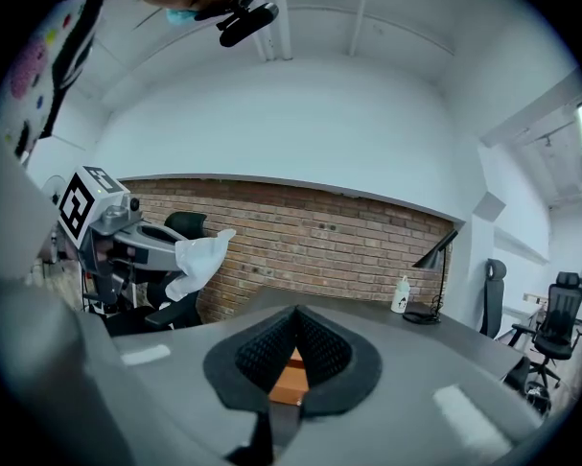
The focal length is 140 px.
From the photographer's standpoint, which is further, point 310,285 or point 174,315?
point 310,285

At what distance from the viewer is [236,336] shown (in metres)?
0.061

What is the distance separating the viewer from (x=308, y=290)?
0.918m

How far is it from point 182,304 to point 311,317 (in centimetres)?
71.6

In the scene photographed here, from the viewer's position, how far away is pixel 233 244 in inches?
38.75

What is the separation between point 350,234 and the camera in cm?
91.6

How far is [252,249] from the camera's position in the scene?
969 millimetres

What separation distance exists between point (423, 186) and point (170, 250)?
4.112 feet

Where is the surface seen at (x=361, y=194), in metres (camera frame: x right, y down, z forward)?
(0.442, -0.244, 0.832)

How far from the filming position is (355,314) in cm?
65.4

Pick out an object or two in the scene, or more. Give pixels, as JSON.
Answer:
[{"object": "box", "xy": [291, 378]}]

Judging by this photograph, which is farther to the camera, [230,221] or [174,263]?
[230,221]

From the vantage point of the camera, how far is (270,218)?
97.0 centimetres

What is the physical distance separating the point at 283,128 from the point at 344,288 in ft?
3.797

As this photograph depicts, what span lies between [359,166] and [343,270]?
679 millimetres

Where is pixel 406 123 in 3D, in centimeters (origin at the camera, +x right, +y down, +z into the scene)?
(89.5, -87.1, 78.4)

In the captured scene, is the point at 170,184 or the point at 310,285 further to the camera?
the point at 170,184

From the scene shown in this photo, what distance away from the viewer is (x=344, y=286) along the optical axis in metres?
0.898
